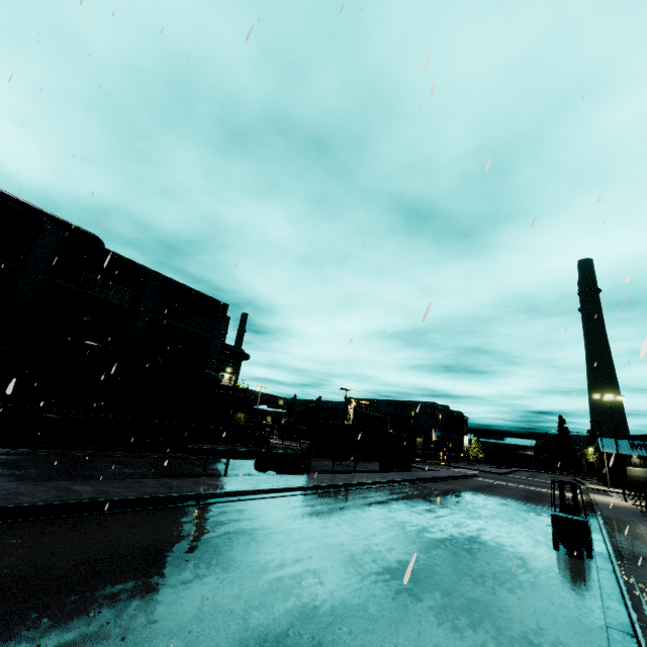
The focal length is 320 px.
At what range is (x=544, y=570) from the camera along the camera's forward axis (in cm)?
896

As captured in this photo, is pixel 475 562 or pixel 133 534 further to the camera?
pixel 475 562

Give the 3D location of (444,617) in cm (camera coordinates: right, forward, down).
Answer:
(215, 577, 524)

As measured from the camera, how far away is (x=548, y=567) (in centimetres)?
927

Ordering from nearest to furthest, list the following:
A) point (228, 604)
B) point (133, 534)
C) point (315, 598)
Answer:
point (228, 604) → point (315, 598) → point (133, 534)

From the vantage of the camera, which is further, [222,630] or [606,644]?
[606,644]

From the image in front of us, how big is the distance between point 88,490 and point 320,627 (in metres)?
8.72

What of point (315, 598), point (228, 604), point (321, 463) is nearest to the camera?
point (228, 604)

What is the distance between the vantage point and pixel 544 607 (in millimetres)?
6703

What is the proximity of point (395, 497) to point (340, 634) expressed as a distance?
1416 cm

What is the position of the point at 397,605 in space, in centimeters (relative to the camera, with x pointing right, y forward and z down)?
(137, 598, 521)

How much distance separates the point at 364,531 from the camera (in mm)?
10484

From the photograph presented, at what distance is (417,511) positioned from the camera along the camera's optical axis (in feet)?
48.8

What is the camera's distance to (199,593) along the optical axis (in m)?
5.47

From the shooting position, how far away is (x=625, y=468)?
181 ft

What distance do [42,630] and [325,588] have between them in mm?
4350

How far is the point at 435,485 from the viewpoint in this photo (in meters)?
25.8

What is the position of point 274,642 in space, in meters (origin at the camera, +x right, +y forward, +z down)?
(-0.68, 4.49, 4.43)

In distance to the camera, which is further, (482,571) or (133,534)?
(482,571)

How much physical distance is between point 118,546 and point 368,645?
5.50m

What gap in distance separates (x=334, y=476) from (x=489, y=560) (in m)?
12.9

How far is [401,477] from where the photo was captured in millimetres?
25953

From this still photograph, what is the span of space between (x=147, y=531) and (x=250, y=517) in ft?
10.8
